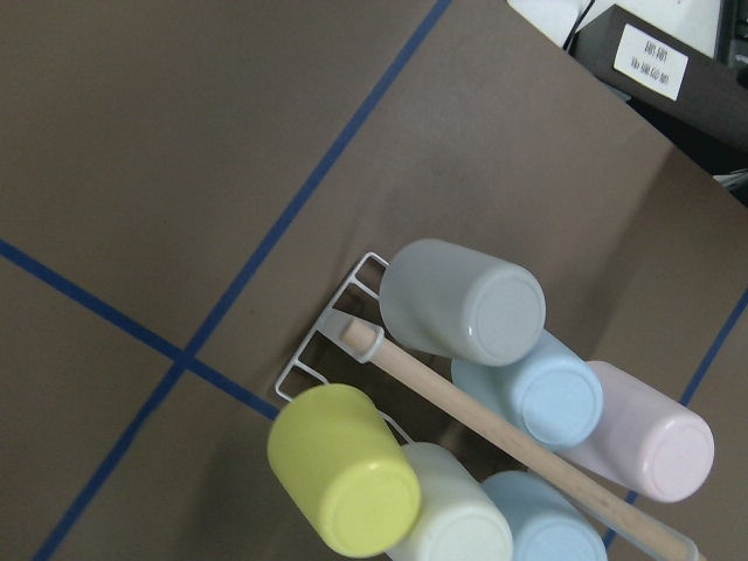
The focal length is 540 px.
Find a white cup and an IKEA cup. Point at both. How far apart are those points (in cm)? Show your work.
White cup: pixel (452, 300), depth ≈ 29.2 cm
IKEA cup: pixel (336, 456), depth ≈ 28.7 cm
Difference in the image plane ≈ 10.4 cm
Depth difference = 29.2 - 28.7 = 0.5 cm
Total distance = sqrt(difference in the image plane^2 + depth difference^2) = sqrt(10.4^2 + 0.5^2) = 10.4 cm
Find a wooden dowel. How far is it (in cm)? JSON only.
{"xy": [637, 526], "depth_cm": 29.3}
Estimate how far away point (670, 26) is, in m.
0.621
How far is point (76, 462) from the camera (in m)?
0.387
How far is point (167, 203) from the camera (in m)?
0.404
